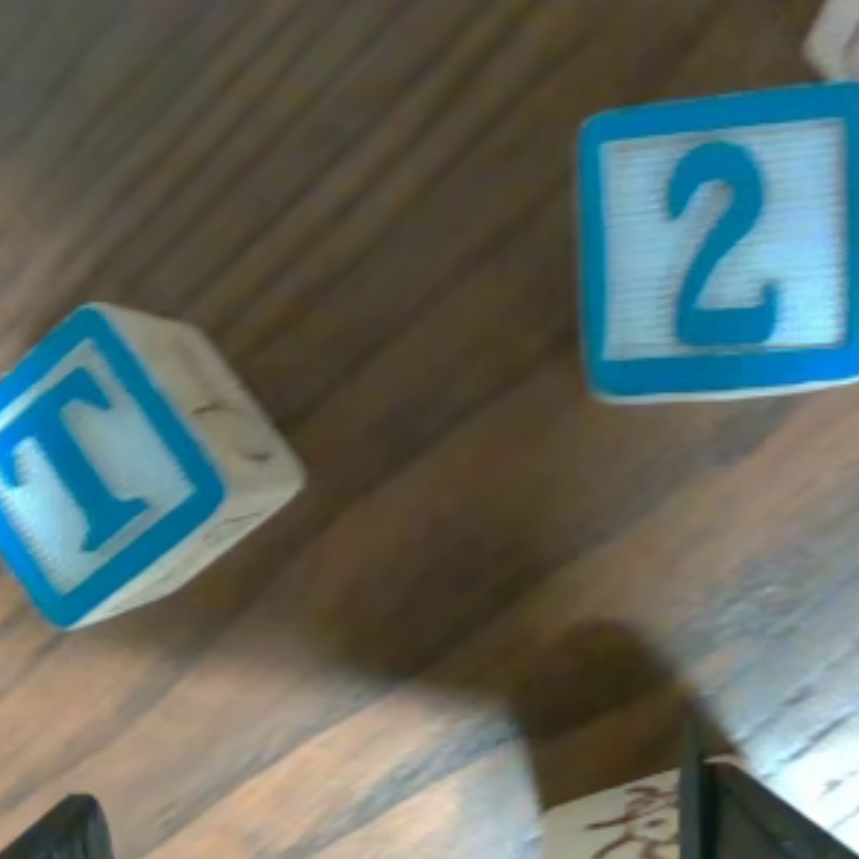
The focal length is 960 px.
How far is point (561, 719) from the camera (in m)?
0.136
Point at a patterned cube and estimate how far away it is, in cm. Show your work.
Location: (731, 183)
Edge pixels: (724, 98), (745, 393)
Size in the image = √((745 − 724)² + (393 − 98)²) = 296 px
True size ≈ 3.0 cm
Depth = focal length × true size ÷ size in the image = 960 × 3.0 ÷ 296 = 9.7 cm
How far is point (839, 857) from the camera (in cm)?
7.5
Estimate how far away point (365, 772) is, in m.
0.143
